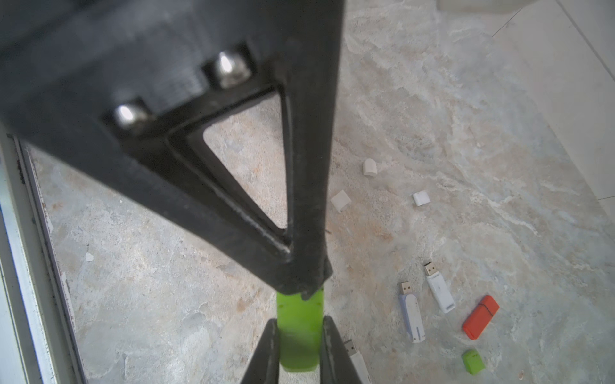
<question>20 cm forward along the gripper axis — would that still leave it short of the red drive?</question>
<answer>nope</answer>
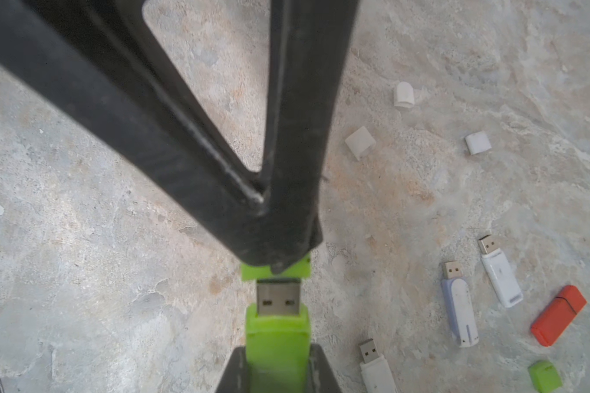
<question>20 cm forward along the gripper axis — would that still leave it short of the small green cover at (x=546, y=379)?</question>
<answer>nope</answer>
